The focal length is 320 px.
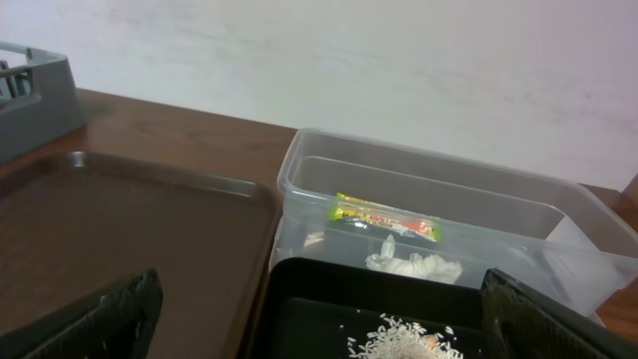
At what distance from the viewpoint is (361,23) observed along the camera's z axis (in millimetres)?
520

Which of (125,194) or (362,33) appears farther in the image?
(362,33)

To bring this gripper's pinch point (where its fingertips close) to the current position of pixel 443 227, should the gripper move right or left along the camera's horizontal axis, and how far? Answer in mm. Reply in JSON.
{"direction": "right", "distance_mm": 101}

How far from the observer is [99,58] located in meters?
0.587

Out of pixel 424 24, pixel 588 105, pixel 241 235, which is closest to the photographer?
pixel 241 235

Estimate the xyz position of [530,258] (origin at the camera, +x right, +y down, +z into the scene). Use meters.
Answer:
(0.178, 0.067, 0.265)

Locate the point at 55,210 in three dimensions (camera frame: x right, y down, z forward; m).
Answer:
(-0.272, 0.034, 0.334)

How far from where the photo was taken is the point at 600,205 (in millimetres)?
320

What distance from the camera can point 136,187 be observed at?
15.28 inches

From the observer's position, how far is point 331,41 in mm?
538

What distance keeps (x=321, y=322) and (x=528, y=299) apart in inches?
9.09

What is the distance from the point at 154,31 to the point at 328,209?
500 mm

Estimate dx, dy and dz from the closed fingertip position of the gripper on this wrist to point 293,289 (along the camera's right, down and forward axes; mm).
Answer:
(-20, 65, 196)

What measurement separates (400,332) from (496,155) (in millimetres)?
463

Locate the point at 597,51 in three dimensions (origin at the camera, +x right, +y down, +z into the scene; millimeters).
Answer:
(447, -201, 510)

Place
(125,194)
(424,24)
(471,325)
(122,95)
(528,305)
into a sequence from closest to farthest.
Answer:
(528,305), (471,325), (125,194), (424,24), (122,95)

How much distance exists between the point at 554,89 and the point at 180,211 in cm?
61.5

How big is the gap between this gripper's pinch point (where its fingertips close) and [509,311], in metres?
0.050

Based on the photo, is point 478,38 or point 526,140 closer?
point 478,38

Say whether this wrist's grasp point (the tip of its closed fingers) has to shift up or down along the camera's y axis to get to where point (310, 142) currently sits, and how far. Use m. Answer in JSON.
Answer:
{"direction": "up", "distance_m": 0.073}

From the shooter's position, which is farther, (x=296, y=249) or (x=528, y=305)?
(x=296, y=249)

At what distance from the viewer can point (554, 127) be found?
574 millimetres

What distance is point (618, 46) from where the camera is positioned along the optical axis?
1.653 feet

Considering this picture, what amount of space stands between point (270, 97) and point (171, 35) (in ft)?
0.645

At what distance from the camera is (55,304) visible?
251mm

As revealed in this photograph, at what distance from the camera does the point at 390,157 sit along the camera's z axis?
0.357 m

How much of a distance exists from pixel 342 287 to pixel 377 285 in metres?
0.031
